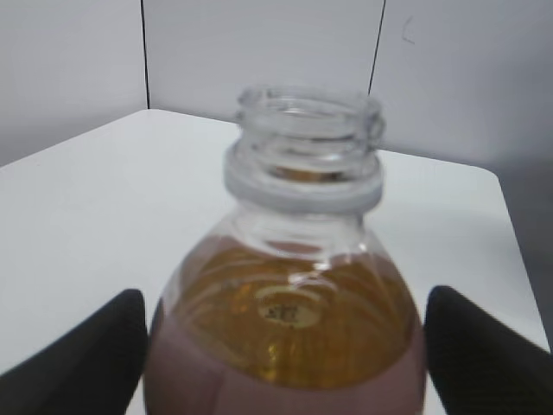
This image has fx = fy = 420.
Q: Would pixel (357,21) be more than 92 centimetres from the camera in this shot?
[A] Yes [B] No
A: B
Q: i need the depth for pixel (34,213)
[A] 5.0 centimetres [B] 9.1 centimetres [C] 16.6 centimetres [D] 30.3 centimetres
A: D
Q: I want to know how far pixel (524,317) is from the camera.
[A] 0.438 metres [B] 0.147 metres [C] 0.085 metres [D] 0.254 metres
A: D
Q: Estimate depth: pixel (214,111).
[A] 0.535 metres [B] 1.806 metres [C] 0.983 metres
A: A
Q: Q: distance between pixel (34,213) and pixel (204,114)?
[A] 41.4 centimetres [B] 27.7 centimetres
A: B
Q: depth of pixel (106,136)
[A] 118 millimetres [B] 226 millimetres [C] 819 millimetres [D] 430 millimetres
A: D
